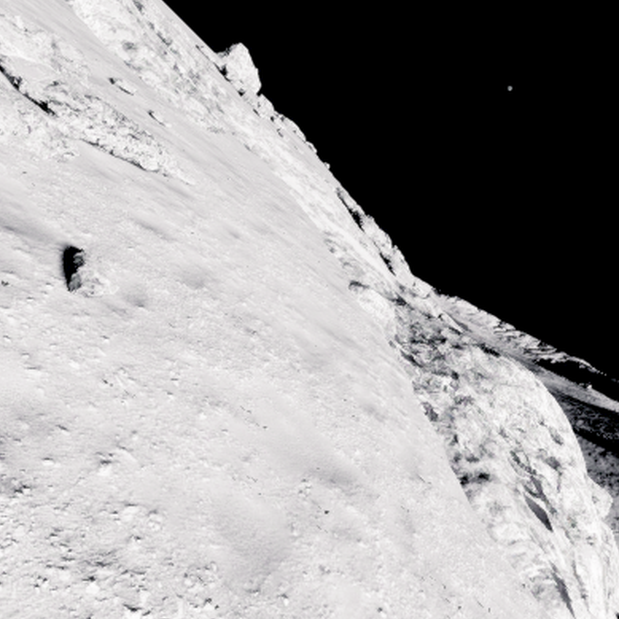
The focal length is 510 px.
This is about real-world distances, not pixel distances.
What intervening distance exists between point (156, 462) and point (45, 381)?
1.08 m

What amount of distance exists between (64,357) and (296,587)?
2798 millimetres

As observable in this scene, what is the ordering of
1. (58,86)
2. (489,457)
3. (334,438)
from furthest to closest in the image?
(489,457)
(58,86)
(334,438)

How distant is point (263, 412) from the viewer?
5892 millimetres

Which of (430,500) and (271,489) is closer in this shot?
(271,489)

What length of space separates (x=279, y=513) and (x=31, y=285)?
10.3 feet

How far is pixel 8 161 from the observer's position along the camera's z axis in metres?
6.57

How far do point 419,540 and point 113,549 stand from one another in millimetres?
4019

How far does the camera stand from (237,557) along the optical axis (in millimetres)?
4024

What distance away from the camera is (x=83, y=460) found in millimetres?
3870

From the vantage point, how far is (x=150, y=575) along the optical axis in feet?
11.3

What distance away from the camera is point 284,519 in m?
4.71

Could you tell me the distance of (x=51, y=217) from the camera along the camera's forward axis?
20.4ft

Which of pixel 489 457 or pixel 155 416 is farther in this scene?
pixel 489 457

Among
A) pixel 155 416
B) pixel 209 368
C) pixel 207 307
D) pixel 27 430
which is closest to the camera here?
pixel 27 430

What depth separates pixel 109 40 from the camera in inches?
560

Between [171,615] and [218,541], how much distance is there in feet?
2.48

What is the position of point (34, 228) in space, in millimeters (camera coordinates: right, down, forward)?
(-2877, -821, 5823)

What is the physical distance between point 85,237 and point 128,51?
396 inches

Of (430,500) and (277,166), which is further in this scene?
(277,166)

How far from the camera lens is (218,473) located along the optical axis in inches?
183

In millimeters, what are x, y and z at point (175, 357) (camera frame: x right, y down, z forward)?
(-1413, 543, 5644)

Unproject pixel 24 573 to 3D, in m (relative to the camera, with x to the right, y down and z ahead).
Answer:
(-1.63, 1.54, 3.00)
